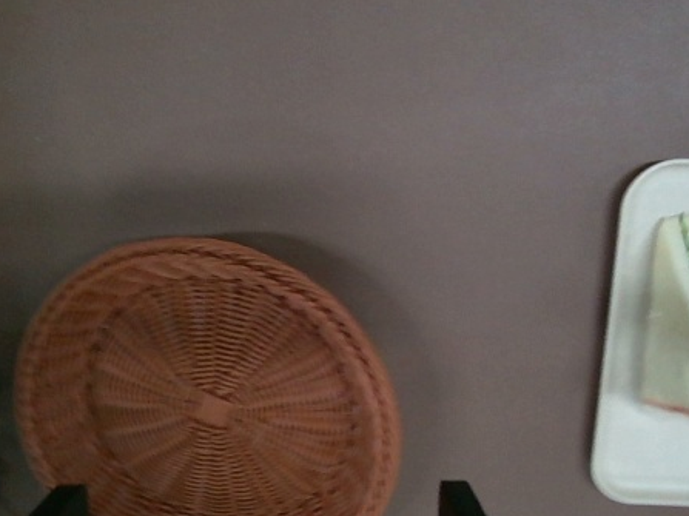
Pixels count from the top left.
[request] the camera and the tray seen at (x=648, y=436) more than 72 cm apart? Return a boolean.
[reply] false
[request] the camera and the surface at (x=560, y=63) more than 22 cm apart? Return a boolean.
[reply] true
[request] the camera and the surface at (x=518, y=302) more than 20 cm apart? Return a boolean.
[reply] true
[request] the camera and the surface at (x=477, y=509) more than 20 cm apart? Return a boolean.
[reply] false
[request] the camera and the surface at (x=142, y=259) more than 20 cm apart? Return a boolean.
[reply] true
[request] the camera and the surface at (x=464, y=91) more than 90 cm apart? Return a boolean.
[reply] false
